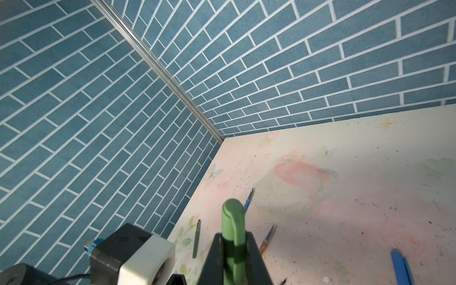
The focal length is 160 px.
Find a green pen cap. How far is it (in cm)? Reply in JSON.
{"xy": [233, 221], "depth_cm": 8.0}
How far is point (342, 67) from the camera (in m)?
0.40
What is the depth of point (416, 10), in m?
0.28
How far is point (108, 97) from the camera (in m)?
0.59
